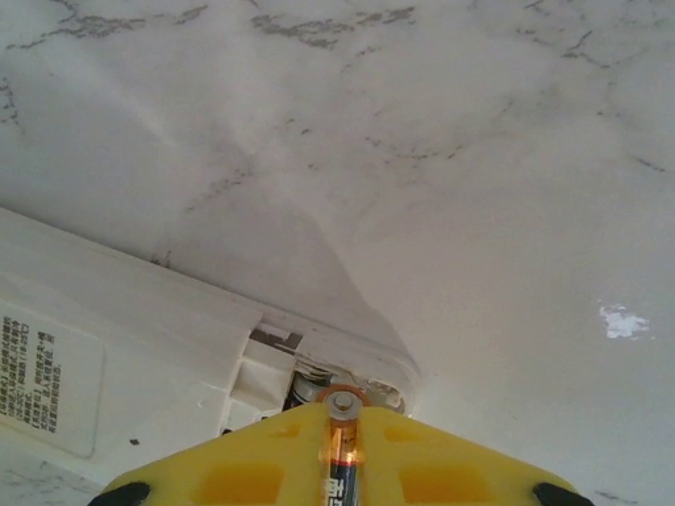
Relative to the camera, the surface at (612, 15) sits at a depth of 8.1 cm.
The distance of the surface at (613, 372) from the surface at (661, 299) is about 1.7 cm.
The z-distance from the camera to the surface at (66, 373) is 10.8 cm.
Looking through the camera, the surface at (359, 59) is about 9.2 cm away.
Looking at the surface at (173, 496) and the surface at (613, 372), the one further back is the surface at (613, 372).
